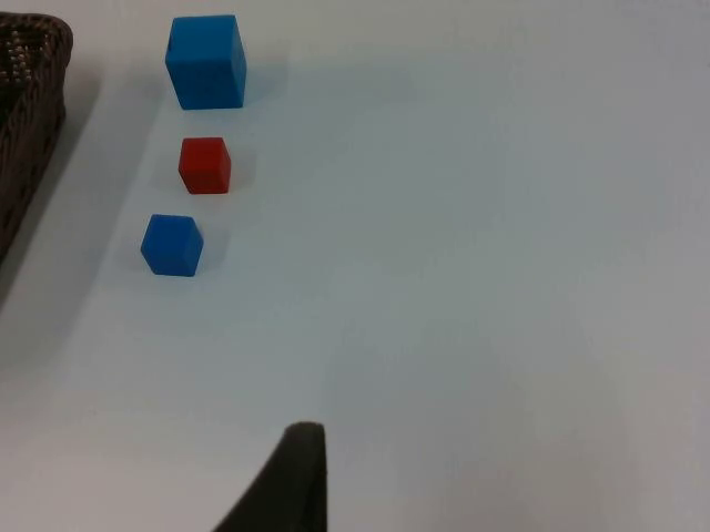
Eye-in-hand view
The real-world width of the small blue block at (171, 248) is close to 4.1 cm.
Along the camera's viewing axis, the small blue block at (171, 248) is 44.1 cm out.
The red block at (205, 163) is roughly 3.6 cm across.
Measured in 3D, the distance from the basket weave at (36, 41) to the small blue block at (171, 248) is 20.0 cm.
